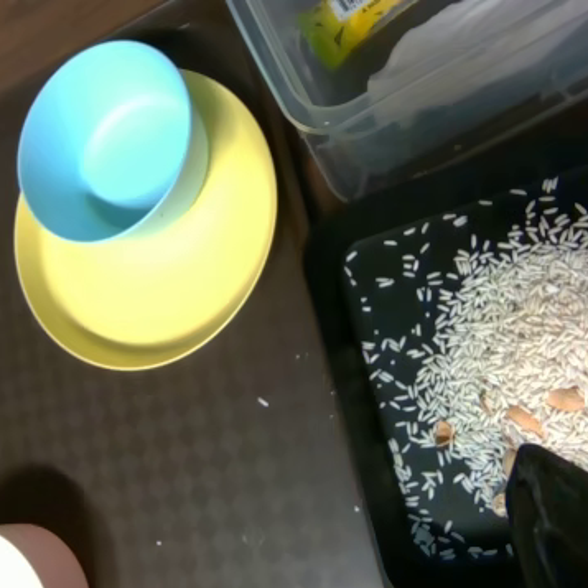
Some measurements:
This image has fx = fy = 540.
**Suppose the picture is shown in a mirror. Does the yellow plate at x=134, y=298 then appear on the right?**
Yes

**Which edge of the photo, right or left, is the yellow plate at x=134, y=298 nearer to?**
Left

